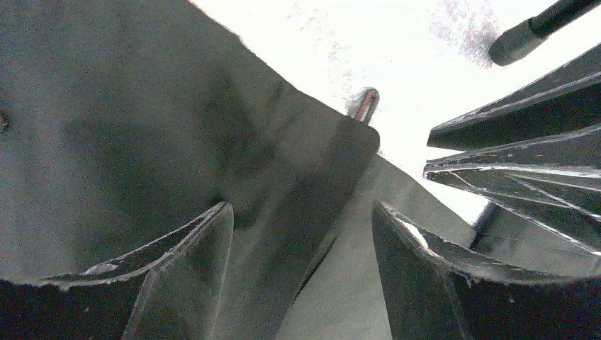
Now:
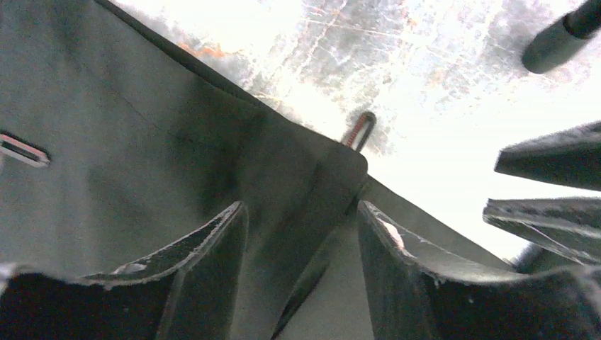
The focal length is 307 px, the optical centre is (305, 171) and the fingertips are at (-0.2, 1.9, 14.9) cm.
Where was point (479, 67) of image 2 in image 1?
[460, 56]
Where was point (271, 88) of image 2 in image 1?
[286, 58]
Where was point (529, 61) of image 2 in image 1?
[496, 54]
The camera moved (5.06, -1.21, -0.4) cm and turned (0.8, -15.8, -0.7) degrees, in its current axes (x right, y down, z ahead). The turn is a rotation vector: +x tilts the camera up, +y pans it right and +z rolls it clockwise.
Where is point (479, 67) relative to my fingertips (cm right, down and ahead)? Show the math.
In image 1: (460, 56)
Lens distortion: small
Without the rotation = (460, 56) rotated by (-0.8, 15.8, 0.7) degrees = (588, 40)
Parallax in x = 588 − 479 = 109 px
Pixels from centre = 588 − 305 = 283 px
Depth = (focal length × move right − pixels from centre × move ahead) ÷ parallax = (307 × 5.06 − 283 × (-0.4)) ÷ 109 = (1553.42 − (-113.2)) ÷ 109 = 1666.62 ÷ 109 = 15.3 cm
Right of the camera = (x − centre x) × depth ÷ focal length = (479 − 305) × 15.3 ÷ 307 = 8.7 cm
Down from the camera = (y − centre y) × depth ÷ focal length = (67 − 171) × 15.3 ÷ 307 = -5.2 cm
Offset = (right, down, depth) − fingertips = (8.7, -5.2, 15.3) − (-0.2, 1.9, 14.9) = (8.9, -7.1, 0.4) cm
Would the fingertips close on that exact spot? no
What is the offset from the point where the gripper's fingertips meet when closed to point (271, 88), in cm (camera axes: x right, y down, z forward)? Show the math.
In image 1: (286, 58)
Lens distortion: small
Without the rotation = (286, 58) rotated by (-0.8, 15.8, 0.7) degrees = (373, 61)
Parallax in x = 373 − 271 = 102 px
Pixels from centre = 373 − 305 = 68 px
Depth = (focal length × move right − pixels from centre × move ahead) ÷ parallax = (307 × 5.06 − 68 × (-0.4)) ÷ 102 = (1553.42 − (-27.2)) ÷ 102 = 1580.62 ÷ 102 = 15.5 cm
Right of the camera = (x − centre x) × depth ÷ focal length = (271 − 305) × 15.5 ÷ 307 = -1.7 cm
Down from the camera = (y − centre y) × depth ÷ focal length = (88 − 171) × 15.5 ÷ 307 = -4.2 cm
Offset = (right, down, depth) − fingertips = (-1.7, -4.2, 15.5) − (-0.2, 1.9, 14.9) = (-1.5, -6.1, 0.6) cm
Would the fingertips close on that exact spot? no
